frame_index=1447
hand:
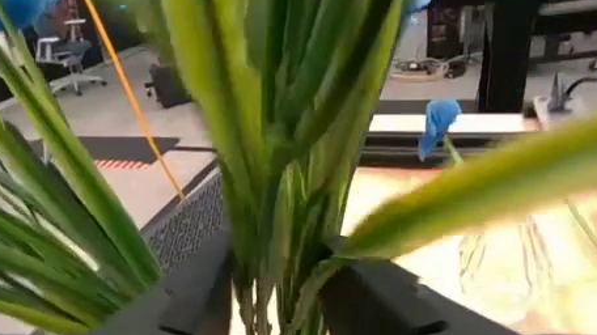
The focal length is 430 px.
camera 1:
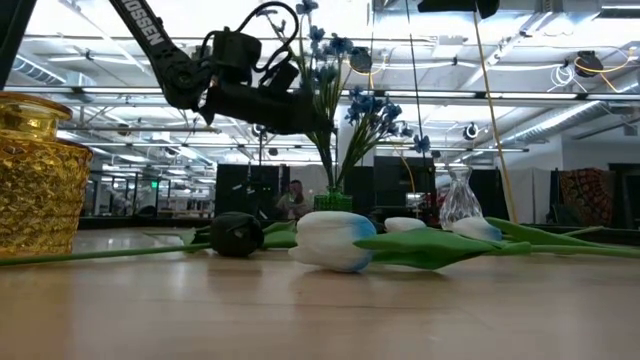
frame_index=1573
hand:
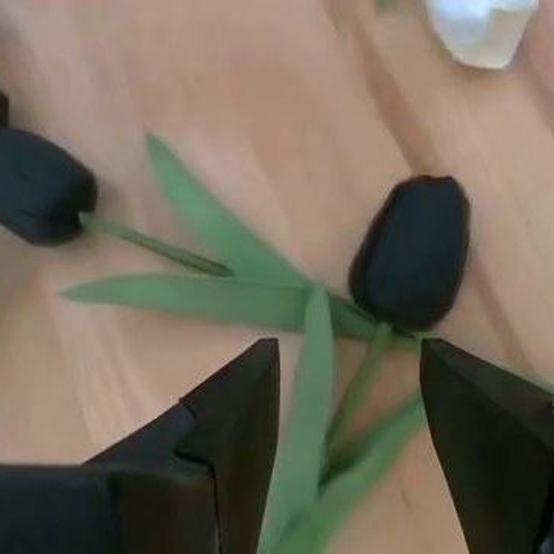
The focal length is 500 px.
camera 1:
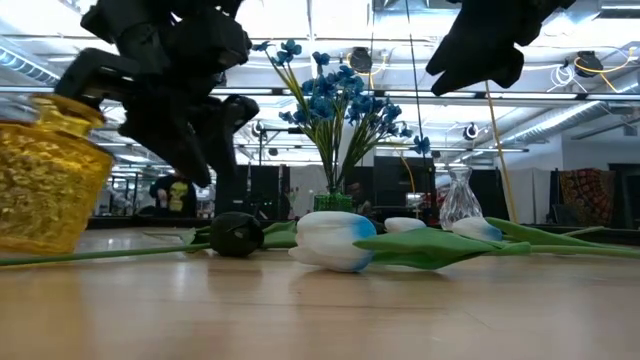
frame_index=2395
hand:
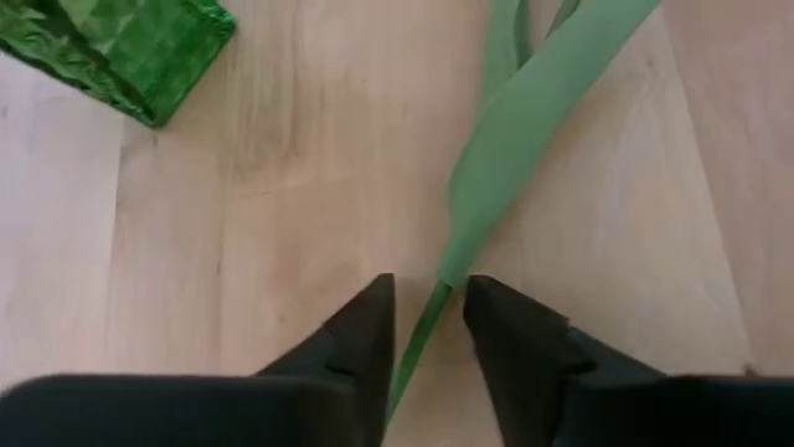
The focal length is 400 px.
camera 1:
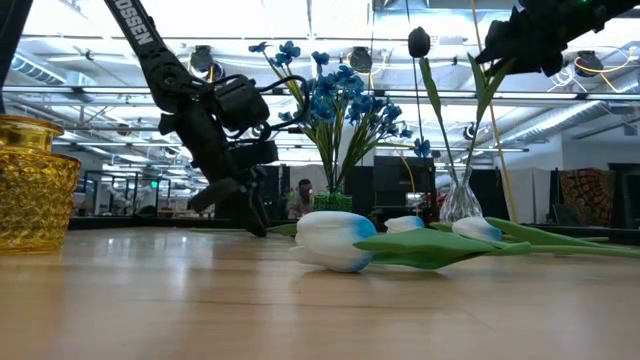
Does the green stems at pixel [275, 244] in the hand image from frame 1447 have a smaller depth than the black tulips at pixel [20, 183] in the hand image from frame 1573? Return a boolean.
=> True
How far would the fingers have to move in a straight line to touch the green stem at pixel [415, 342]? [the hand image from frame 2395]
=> Approximately 1.3 cm.
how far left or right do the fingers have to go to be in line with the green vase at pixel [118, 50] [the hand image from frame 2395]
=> Left 10.0 cm.
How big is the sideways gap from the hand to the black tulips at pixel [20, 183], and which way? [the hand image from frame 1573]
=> Left 10.1 cm.
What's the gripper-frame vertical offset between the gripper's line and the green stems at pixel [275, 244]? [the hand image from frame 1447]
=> Up 1.1 cm.
